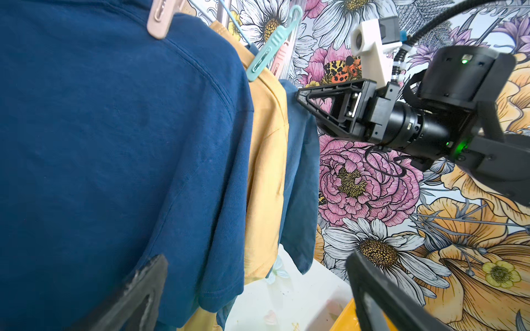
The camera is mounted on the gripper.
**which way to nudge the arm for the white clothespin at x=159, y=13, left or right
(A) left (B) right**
A

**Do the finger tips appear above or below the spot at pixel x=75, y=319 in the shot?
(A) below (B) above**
B

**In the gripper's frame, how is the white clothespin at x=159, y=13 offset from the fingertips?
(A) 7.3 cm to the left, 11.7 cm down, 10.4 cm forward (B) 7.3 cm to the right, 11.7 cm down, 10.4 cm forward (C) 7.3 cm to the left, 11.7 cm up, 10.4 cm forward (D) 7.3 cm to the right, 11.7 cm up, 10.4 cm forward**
C

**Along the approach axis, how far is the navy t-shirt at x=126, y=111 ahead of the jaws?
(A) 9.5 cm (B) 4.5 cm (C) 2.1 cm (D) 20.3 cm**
A

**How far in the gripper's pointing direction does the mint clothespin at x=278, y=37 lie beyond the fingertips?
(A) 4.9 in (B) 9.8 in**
A

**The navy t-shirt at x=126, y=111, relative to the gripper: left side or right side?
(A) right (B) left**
B

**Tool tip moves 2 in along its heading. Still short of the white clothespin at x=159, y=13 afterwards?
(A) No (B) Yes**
B

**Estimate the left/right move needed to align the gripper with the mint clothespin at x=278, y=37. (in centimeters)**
1.6 cm to the right

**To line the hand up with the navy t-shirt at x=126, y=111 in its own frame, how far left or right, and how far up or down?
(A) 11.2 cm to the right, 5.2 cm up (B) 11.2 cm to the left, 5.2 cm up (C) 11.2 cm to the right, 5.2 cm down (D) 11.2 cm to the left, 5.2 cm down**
B

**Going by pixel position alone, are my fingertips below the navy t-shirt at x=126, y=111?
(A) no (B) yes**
B

